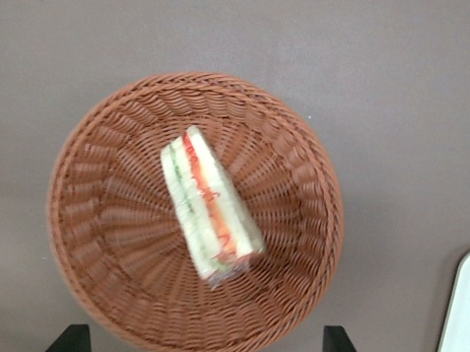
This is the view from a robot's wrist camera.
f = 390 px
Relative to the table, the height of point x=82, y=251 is 1.4 inches.
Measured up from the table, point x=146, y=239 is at 0.6 inches.
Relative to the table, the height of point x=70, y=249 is 1.8 inches.
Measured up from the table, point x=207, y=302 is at 0.6 inches.
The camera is 16.8 inches above the table.
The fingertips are 10.9 inches off the table.
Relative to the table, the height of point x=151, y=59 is 0.0 inches.
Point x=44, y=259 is 0.0 inches above the table.
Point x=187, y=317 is 0.8 inches above the table.
